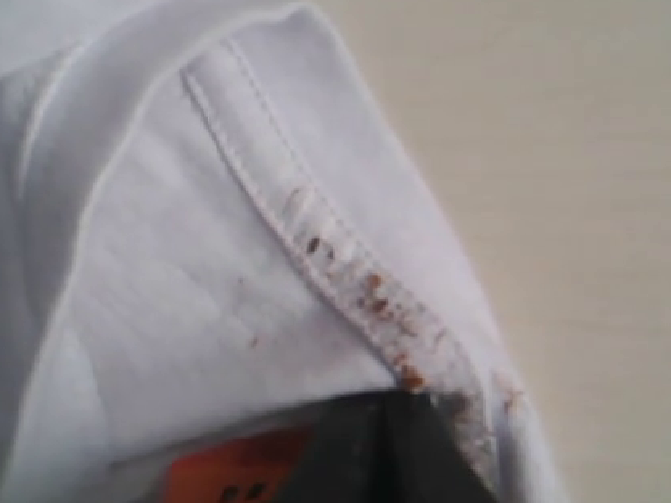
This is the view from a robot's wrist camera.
Give me the depth of the spot at pixel (370,216). Report lengths in centimetres. Tell me briefly. Approximately 11.8 cm.
please estimate depth for the spot at pixel (670,410)
Report lengths in centimetres. Tell me briefly. Approximately 11.4 cm.
how about the spot at pixel (551,108), is it farther than 6 cm from the camera yes
What's the distance to the spot at pixel (121,466) from the camera position, in centimetres? Tell me briefly. 11.9 cm from the camera.
Estimate how far from the lens the spot at pixel (420,402) is. Report lengths in centimetres. Answer in a sentence. I'd say 11.1 cm.
